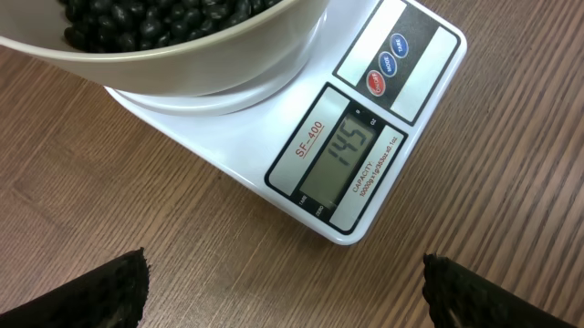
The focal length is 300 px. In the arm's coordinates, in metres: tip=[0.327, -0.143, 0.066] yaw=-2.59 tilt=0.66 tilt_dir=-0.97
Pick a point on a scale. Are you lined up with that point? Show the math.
Scale: at (315, 146)
Spot straight below the gripper: (296, 250)
Error right in the image ≈ 0.010 m
Error up in the image ≈ 0.057 m
Image right, in the arm's axes = (cos(yaw), sin(yaw)) = (cos(-2.59), sin(-2.59)) = (-0.852, -0.524)
Image up, in the arm's axes = (-sin(yaw), cos(yaw)) = (0.524, -0.852)
Move = error right × image right + error up × image up = 0.010 × (-0.852, -0.524) + 0.057 × (0.524, -0.852) = (0.021, -0.054) m
Target = tip + move = (0.327, -0.143) + (0.021, -0.054) = (0.348, -0.197) m
Distance to move = √(0.021² + (-0.054)²) = 0.058 m
Lined up (within 0.02 m)? 0.058 ≥ 0.02, so no
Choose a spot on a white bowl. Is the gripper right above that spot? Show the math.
White bowl: at (197, 67)
Spot straight below the gripper: (296, 250)
Error right in the image ≈ -0.030 m
Error up in the image ≈ 0.064 m
Image right, in the arm's axes = (cos(yaw), sin(yaw)) = (cos(-2.59), sin(-2.59)) = (-0.852, -0.524)
Image up, in the arm's axes = (-sin(yaw), cos(yaw)) = (0.524, -0.852)
Move = error right × image right + error up × image up = -0.030 × (-0.852, -0.524) + 0.064 × (0.524, -0.852) = (0.059, -0.039) m
Target = tip + move = (0.327, -0.143) + (0.059, -0.039) = (0.386, -0.182) m
Distance to move = √(0.059² + (-0.039)²) = 0.071 m
Lined up (within 0.02 m)? 0.071 ≥ 0.02, so no
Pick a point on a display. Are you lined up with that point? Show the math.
Display: at (353, 136)
Spot straight below the gripper: (296, 250)
Error right in the image ≈ 0.032 m
Error up in the image ≈ 0.064 m
Image right, in the arm's axes = (cos(yaw), sin(yaw)) = (cos(-2.59), sin(-2.59)) = (-0.852, -0.524)
Image up, in the arm's axes = (-sin(yaw), cos(yaw)) = (0.524, -0.852)
Move = error right × image right + error up × image up = 0.032 × (-0.852, -0.524) + 0.064 × (0.524, -0.852) = (0.006, -0.071) m
Target = tip + move = (0.327, -0.143) + (0.006, -0.071) = (0.333, -0.214) m
Distance to move = √(0.006² + (-0.071)²) = 0.071 m
Lined up (within 0.02 m)? 0.071 ≥ 0.02, so no
